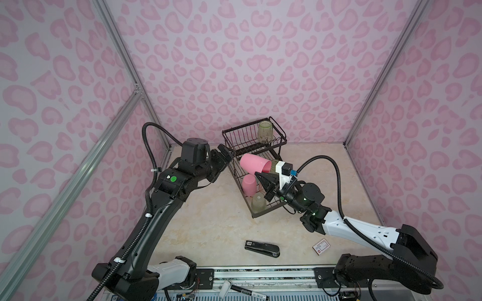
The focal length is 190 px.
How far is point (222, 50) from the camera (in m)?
0.846
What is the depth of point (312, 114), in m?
1.104
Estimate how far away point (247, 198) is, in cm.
94.9
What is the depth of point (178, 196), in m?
0.444
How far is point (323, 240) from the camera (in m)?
0.835
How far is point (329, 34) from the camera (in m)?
0.800
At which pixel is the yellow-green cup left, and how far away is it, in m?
(265, 128), 0.912 m
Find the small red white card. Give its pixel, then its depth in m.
(322, 245), 0.822 m
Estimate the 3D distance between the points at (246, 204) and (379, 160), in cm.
73.8
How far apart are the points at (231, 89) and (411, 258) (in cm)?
93.0
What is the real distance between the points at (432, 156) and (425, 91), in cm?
25.1
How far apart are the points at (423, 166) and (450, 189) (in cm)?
12.3
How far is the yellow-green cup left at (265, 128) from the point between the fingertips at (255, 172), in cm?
31.7
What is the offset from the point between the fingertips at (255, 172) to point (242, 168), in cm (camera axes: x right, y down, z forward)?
-5.1, -1.3, 5.4
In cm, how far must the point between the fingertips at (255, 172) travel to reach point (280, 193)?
11.5
